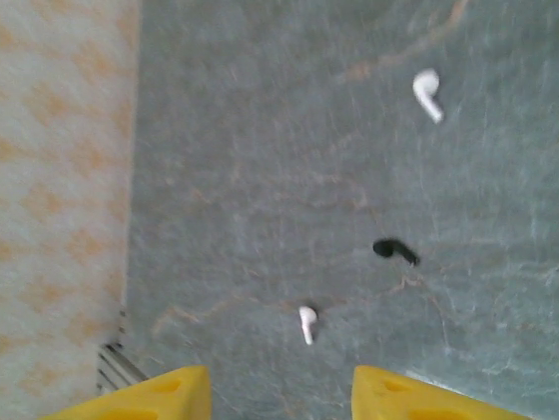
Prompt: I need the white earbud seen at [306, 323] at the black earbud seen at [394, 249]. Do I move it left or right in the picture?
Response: right

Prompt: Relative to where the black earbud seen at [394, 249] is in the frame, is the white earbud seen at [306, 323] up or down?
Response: down

